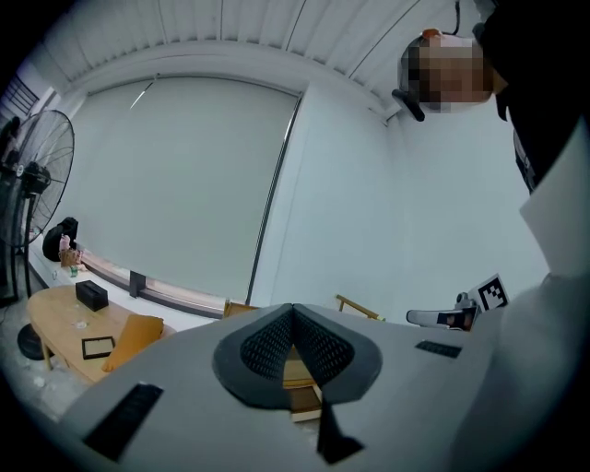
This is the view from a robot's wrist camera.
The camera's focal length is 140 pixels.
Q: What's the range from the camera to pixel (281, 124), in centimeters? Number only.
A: 101.2
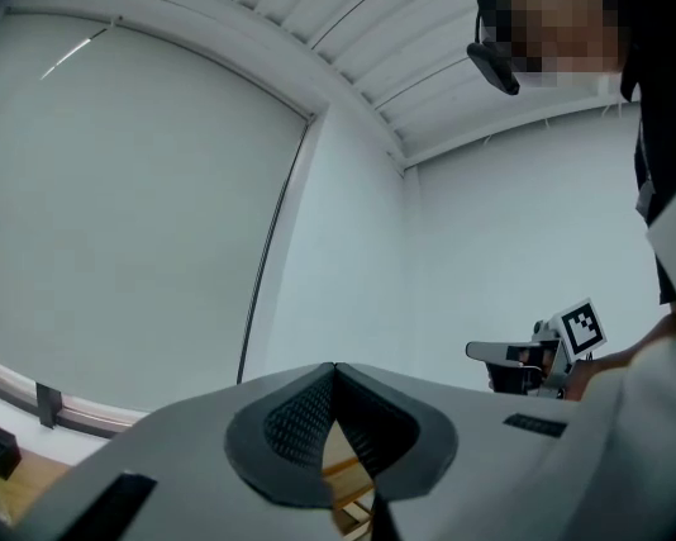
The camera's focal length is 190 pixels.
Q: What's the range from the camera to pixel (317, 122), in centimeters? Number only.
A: 115.5
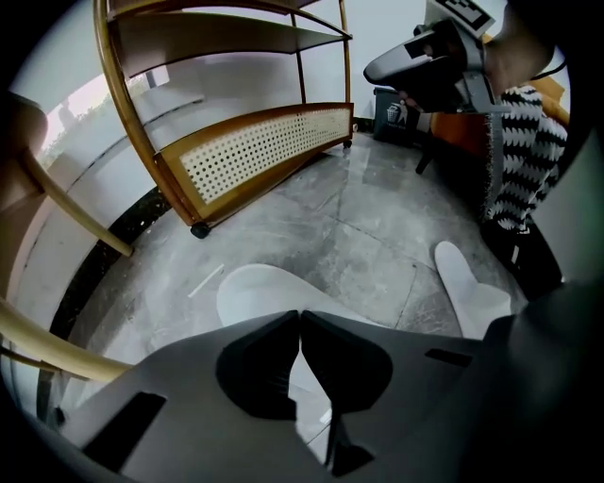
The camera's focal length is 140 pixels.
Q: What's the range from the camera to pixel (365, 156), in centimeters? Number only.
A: 49.7
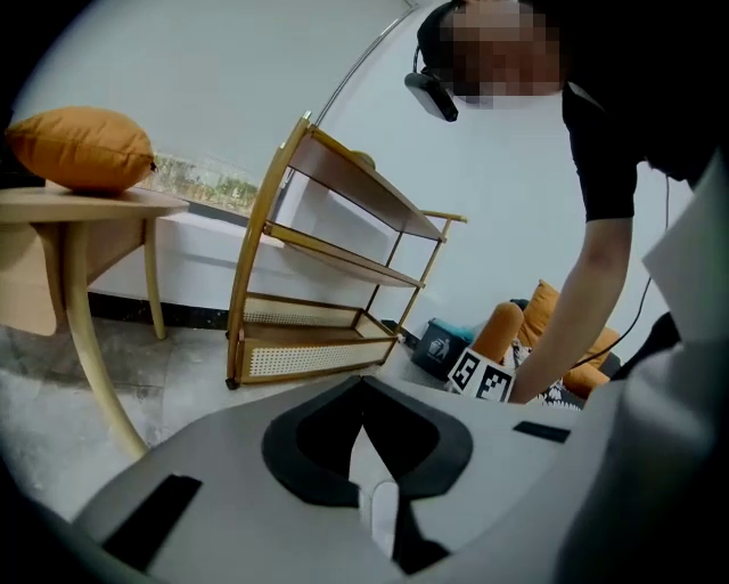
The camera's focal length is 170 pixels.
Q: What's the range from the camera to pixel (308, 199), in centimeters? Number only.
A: 56.7
